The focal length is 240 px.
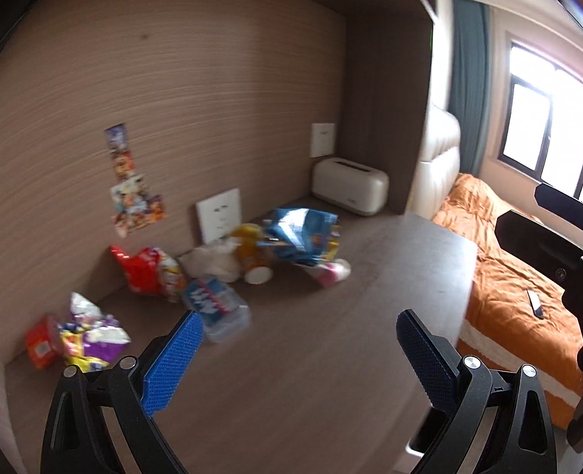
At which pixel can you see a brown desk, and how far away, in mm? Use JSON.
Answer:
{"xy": [316, 357], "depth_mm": 245}

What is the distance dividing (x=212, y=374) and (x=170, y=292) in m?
0.128

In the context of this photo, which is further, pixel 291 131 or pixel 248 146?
pixel 291 131

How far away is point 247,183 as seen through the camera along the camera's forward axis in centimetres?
44.0

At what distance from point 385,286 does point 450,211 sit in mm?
1183

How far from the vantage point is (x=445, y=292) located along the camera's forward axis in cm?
32.9

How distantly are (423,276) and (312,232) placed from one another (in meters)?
0.219

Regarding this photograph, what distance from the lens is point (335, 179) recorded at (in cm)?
52.4

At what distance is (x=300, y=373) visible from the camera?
228 millimetres

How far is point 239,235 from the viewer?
36.1cm

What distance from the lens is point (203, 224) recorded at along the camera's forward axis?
0.391m

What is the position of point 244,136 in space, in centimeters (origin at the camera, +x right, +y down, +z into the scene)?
(-8.3, -17.7, 38.7)

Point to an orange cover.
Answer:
(510,284)

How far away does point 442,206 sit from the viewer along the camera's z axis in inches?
47.57

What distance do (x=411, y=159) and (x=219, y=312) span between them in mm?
496

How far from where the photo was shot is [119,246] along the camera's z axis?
290 mm

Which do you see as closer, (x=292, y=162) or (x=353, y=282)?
(x=353, y=282)

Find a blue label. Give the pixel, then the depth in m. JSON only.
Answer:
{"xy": [215, 307], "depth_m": 0.258}

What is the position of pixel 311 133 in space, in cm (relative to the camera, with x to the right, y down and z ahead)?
(4.5, -23.8, 50.9)

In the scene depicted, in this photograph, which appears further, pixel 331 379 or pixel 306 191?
pixel 306 191

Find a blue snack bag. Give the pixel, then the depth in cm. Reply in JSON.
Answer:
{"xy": [301, 230], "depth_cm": 31.4}

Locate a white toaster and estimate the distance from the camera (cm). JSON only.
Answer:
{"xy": [351, 187], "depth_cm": 50.4}

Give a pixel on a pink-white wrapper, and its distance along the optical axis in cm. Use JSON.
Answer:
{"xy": [332, 274], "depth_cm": 32.4}
